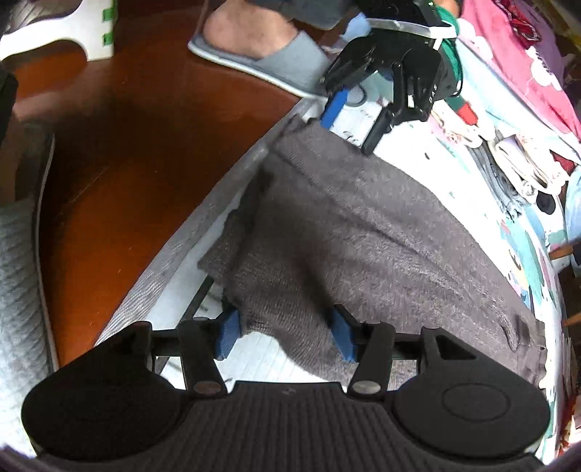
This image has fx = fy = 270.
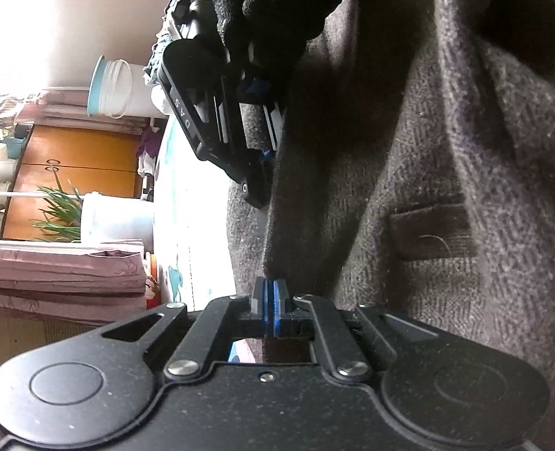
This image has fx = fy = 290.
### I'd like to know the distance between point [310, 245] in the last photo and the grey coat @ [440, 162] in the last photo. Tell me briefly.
Around 9.4 centimeters.

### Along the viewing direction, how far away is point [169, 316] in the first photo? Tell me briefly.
Point [169, 316] in the first photo sits about 15.6 centimeters away.

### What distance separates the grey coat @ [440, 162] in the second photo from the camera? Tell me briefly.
That's 10.1 centimeters.

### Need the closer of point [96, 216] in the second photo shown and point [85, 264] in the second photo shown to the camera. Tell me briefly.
Point [85, 264] in the second photo shown is closer to the camera.

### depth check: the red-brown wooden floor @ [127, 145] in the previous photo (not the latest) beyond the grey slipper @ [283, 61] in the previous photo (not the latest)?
no

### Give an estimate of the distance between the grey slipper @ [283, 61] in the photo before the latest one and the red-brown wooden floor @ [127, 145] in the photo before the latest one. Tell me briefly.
Best guess: 22.7 centimeters.

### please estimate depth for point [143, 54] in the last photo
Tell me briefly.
Around 136.2 centimeters.

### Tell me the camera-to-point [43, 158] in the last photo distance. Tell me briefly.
It's roughly 142.5 centimeters from the lens.

